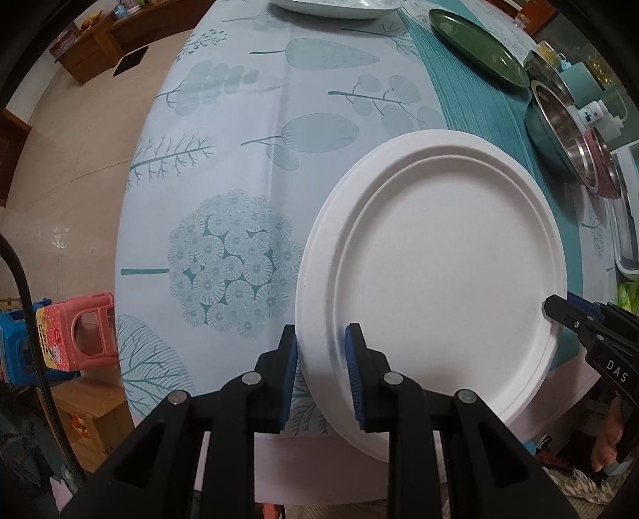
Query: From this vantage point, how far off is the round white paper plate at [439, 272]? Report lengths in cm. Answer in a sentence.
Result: The round white paper plate at [439, 272] sits 13.4 centimetres from the camera.
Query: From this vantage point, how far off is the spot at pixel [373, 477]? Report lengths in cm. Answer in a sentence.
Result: The spot at pixel [373, 477] sits 13.8 centimetres from the camera.
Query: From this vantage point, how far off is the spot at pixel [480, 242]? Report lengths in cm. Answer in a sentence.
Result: The spot at pixel [480, 242] sits 13.9 centimetres from the camera.
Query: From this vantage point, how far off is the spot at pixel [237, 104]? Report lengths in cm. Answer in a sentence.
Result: The spot at pixel [237, 104] sits 14.7 centimetres from the camera.
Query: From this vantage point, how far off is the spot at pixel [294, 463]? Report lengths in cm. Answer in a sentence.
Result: The spot at pixel [294, 463] sits 13.5 centimetres from the camera.
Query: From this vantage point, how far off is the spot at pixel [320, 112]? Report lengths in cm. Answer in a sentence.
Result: The spot at pixel [320, 112] sits 15.2 centimetres from the camera.
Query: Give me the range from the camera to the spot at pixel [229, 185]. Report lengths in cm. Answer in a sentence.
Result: The estimated depth of the spot at pixel [229, 185] from the camera is 14.3 centimetres.
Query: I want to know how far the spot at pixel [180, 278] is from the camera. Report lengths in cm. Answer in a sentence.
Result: The camera sees the spot at pixel [180, 278] at a depth of 13.7 centimetres.
